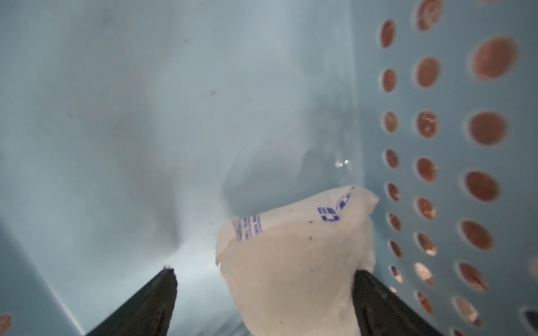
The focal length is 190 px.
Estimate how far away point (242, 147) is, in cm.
9.8
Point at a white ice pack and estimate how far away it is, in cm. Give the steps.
Position in the image: (292, 252)
Opposite edges: (216, 261), (375, 261)
Apparent span = 375 - 216 = 159 px
Real span: about 7.6 cm
Distance = focal length * real span / apparent span = 190 * 7.6 / 159 = 9.1 cm
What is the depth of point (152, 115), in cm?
9.2
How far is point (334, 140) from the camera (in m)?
0.099
